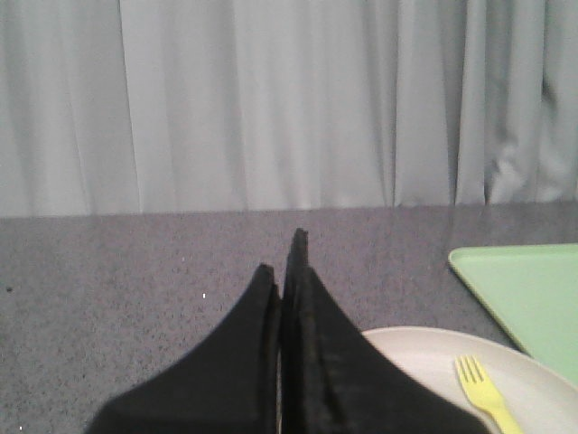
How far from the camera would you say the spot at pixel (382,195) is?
~77.6cm
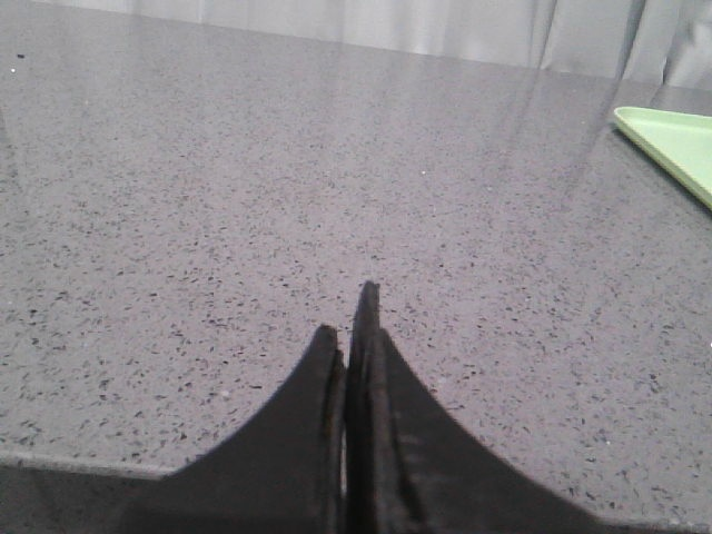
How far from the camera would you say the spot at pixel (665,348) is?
~23.1cm
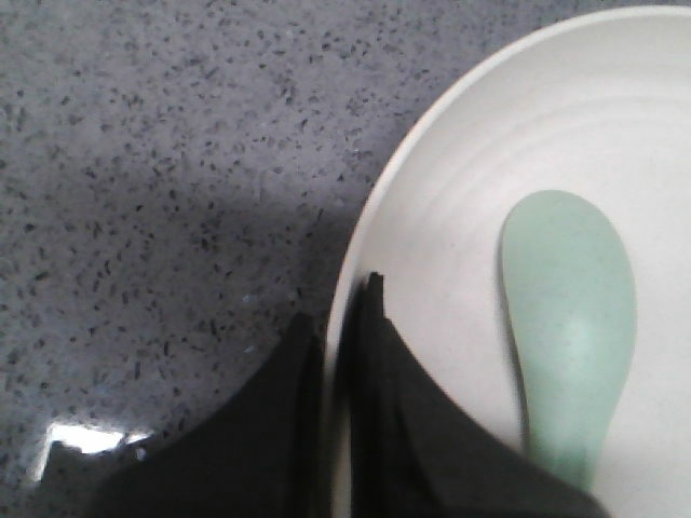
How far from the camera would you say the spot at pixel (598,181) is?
~16.6cm
